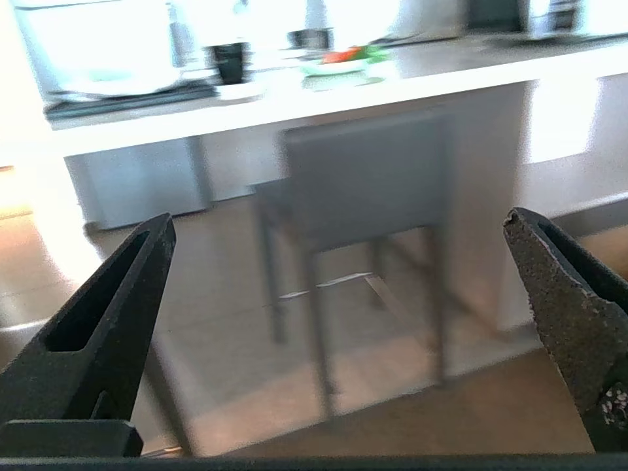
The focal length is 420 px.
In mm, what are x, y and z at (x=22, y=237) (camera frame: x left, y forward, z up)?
(1687, 2394, -10)

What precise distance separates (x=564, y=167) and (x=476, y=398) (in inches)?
31.12

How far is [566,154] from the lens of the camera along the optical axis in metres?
1.448

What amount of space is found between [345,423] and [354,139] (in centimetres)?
75.3

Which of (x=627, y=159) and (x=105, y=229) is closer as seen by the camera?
(x=627, y=159)

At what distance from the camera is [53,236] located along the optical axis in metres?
2.380

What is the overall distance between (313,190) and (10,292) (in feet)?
5.784

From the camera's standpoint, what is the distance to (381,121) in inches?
31.73

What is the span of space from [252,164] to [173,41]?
0.801 metres

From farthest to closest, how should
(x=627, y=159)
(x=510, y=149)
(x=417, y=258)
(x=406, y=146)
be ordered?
(x=417, y=258), (x=627, y=159), (x=510, y=149), (x=406, y=146)

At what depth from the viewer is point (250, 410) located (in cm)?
117.9

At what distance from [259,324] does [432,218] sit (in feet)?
2.700

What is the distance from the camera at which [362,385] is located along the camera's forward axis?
1.223 meters

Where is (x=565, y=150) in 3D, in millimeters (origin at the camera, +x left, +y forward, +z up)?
(-872, 1451, 295)

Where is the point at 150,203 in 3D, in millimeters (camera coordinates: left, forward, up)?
(940, 2399, 179)

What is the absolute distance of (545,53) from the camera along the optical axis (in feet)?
3.153

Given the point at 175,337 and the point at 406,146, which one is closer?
the point at 406,146

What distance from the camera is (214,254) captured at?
6.544 ft

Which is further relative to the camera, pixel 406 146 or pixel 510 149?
pixel 510 149

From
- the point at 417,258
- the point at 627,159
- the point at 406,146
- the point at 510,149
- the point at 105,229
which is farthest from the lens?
the point at 105,229

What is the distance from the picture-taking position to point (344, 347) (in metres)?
1.376

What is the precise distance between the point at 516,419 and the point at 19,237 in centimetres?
263.6

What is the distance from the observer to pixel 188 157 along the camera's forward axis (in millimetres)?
2363
